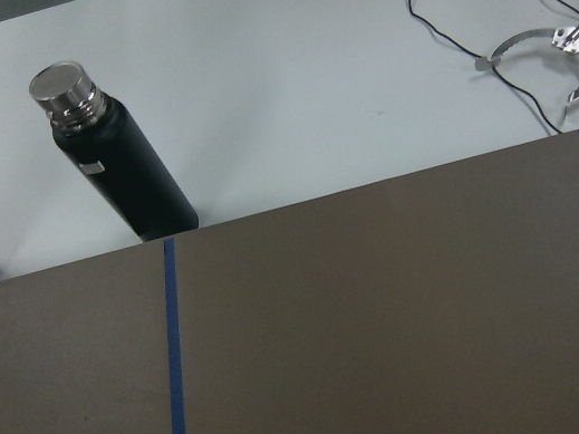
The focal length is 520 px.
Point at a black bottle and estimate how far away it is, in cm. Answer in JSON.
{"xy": [117, 160], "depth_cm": 44.3}
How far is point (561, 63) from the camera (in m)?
0.593
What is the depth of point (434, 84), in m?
0.615
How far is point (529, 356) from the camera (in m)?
0.358
